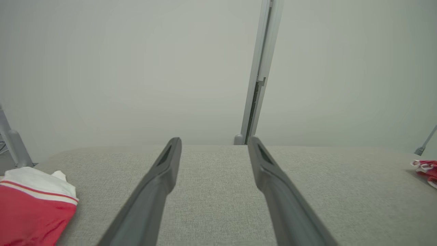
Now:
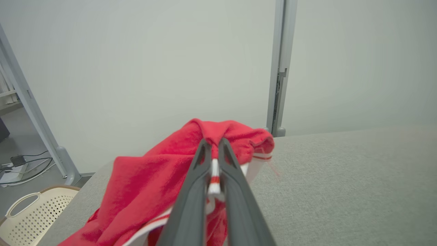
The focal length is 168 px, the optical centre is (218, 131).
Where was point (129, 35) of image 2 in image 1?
[103, 18]
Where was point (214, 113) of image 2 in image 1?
[188, 113]
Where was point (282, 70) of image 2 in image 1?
[260, 79]
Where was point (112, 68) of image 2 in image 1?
[80, 52]
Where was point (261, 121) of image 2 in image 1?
[236, 128]
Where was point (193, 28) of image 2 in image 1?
[173, 22]
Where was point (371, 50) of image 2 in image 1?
[346, 71]
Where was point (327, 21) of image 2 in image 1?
[308, 37]
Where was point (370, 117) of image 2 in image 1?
[340, 135]
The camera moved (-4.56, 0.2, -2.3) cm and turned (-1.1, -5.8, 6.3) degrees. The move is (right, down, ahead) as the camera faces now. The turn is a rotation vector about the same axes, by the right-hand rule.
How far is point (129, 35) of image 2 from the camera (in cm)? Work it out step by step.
In image 1: (103, 18)
Lens distortion: too large to triangulate
Depth ≈ 57.8 cm
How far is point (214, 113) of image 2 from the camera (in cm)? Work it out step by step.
In image 1: (188, 113)
Lens distortion: small
Corrected for the turn = (188, 113) rotated by (1.1, 5.8, -6.3) degrees = (203, 112)
Parallax in x = 203 − 214 = -11 px
Pixels from centre = 203 − 218 = -15 px
Depth = (focal length × move right − pixels from centre × move ahead) ÷ parallax = (168 × (-4.56) − (-15) × (-2.3)) ÷ (-11) = (-766.08 − 34.5) ÷ (-11) = -800.58 ÷ (-11) = 72.8 cm
